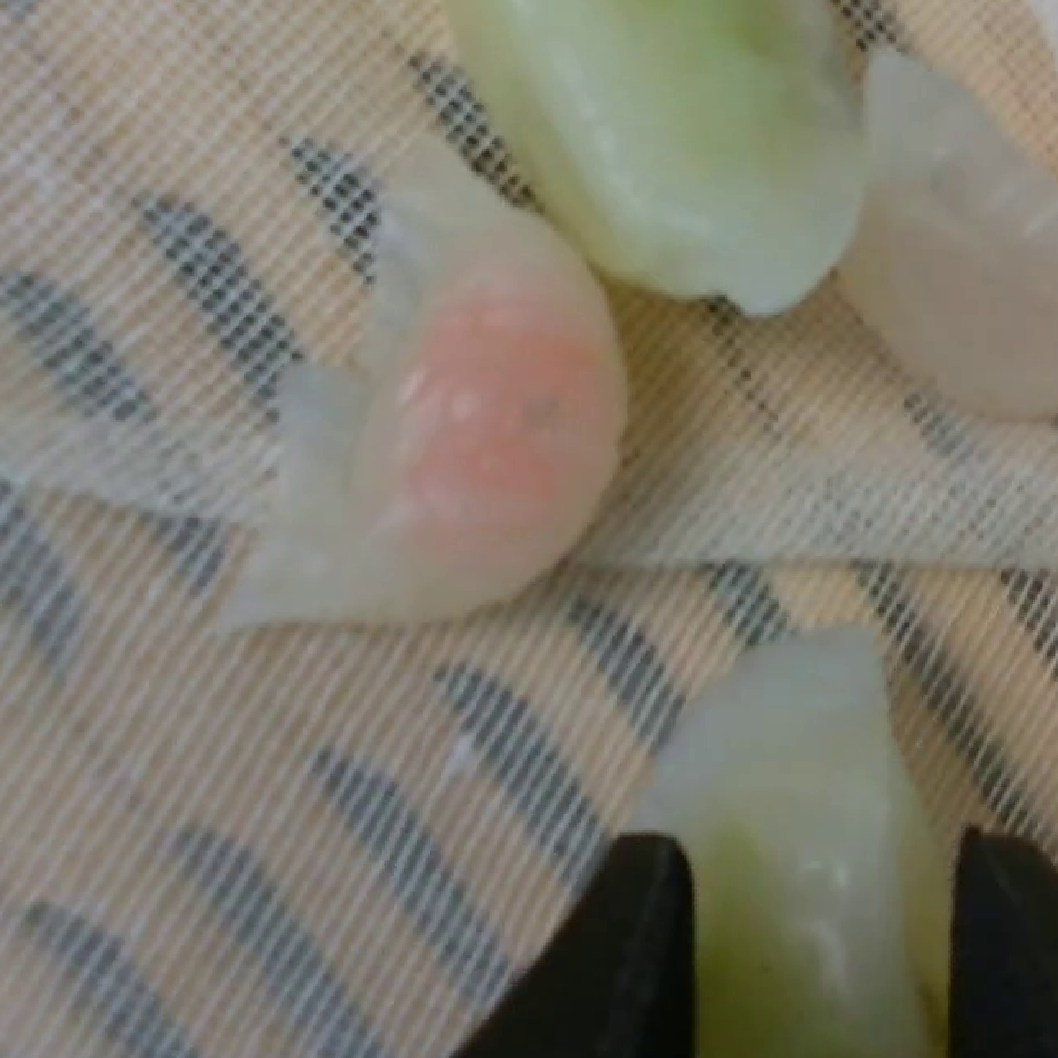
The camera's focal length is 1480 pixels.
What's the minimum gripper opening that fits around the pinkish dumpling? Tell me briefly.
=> In reality, the pinkish dumpling is 3.0 cm wide.
